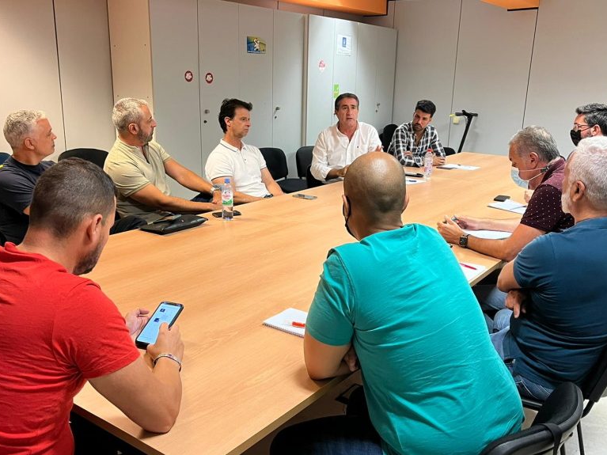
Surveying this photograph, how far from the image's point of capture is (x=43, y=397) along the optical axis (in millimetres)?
1102

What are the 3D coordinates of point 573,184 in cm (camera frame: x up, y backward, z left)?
(15, -184, -92)

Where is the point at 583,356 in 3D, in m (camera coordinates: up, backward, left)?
(-0.43, -1.81, -0.93)

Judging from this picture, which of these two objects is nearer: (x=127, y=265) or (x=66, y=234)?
(x=66, y=234)

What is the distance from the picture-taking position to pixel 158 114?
5.00 metres

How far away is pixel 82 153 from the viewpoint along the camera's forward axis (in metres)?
4.53

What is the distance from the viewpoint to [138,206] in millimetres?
3524

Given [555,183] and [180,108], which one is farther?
[180,108]

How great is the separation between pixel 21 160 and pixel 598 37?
6387 mm

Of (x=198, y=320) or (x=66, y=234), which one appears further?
(x=198, y=320)

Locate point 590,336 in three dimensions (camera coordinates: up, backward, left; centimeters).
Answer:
(-36, -178, -94)

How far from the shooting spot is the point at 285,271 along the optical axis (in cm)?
225

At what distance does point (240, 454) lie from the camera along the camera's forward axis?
47.4 inches

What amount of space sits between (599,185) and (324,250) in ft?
3.88

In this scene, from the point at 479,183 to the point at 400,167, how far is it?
3.00 meters

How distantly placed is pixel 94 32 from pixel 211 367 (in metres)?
4.31

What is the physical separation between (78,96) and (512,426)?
15.2 feet

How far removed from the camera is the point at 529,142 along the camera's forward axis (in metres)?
2.79

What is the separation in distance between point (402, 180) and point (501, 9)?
6629 mm

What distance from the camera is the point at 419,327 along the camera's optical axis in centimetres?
126

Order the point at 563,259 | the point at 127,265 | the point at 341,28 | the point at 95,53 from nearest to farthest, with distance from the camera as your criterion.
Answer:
1. the point at 563,259
2. the point at 127,265
3. the point at 95,53
4. the point at 341,28

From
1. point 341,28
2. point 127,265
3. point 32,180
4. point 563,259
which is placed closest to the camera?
point 563,259

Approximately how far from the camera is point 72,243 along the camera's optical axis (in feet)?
4.01
